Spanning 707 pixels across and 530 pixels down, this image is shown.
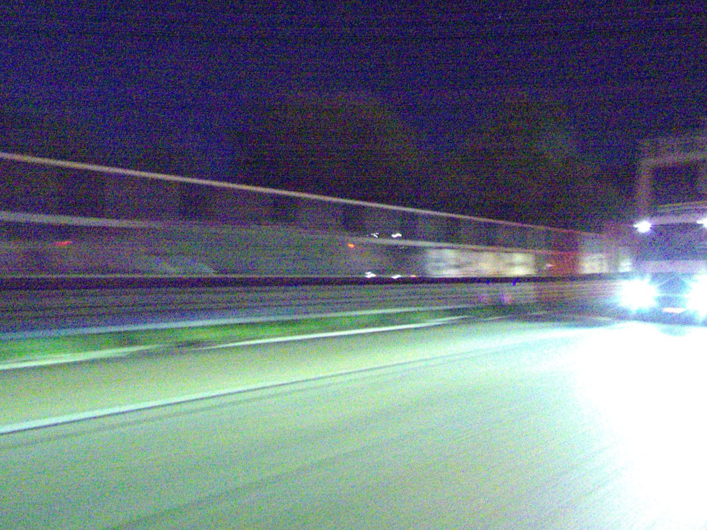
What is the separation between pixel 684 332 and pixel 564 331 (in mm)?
3061

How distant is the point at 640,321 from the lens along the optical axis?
15.3 meters

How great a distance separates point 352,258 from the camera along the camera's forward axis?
1497cm

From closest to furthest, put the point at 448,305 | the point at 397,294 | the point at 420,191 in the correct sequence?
1. the point at 397,294
2. the point at 448,305
3. the point at 420,191

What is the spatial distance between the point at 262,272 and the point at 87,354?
516 centimetres

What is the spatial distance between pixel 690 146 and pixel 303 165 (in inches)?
873

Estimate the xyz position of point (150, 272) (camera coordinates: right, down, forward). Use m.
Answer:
(-4.53, 0.16, 10.90)

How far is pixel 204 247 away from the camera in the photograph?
11741 millimetres

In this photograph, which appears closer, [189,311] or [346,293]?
[189,311]

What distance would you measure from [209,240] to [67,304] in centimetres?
400

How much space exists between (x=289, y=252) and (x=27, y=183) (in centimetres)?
613

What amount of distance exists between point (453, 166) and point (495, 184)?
2.58 m

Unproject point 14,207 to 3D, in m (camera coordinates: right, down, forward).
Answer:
(-6.40, -1.05, 9.19)

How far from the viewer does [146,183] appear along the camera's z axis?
35.9 feet

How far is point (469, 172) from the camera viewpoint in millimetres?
25897

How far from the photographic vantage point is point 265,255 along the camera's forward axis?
12.9 metres

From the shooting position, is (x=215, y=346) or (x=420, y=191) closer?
(x=215, y=346)

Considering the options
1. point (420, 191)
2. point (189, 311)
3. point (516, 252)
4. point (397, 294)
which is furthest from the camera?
point (420, 191)

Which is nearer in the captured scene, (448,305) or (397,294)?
(397,294)

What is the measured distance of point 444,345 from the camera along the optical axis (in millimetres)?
10122

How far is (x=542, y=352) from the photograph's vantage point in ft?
30.6

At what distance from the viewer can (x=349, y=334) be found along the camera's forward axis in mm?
11620

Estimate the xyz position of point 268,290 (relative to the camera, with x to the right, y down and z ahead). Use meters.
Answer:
(-1.89, 0.54, 11.00)
